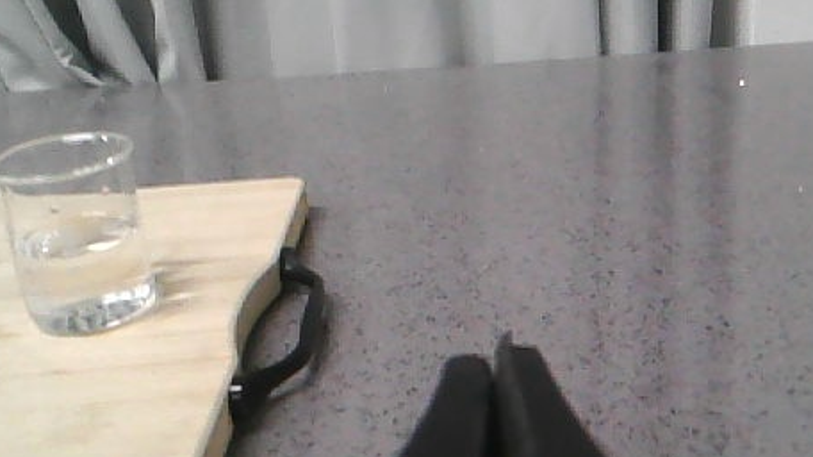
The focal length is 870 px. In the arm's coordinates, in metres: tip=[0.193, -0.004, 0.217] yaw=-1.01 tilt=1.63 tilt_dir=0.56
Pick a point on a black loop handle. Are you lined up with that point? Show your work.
Black loop handle: pixel (282, 332)
Going straight down, the gripper lands: below the picture
Offset right in the picture ≈ -0.093 m
Offset up in the picture ≈ 0.209 m
Picture right, in the arm's axes = (cos(yaw), sin(yaw)) = (cos(-1.01), sin(-1.01)) = (0.532, -0.847)
Picture up, in the arm's axes = (-sin(yaw), cos(yaw)) = (0.847, 0.532)
Move = offset right * picture right + offset up * picture up = -0.093 * (0.532, -0.847) + 0.209 * (0.847, 0.532) = (0.128, 0.190) m
New position = tip + move = (0.193, -0.004) + (0.128, 0.190) = (0.321, 0.186) m
Distance to move = sqrt(0.128^2 + 0.190^2) = 0.229 m
Lined up (within 0.02 m)? 0.229 >= 0.02, so no
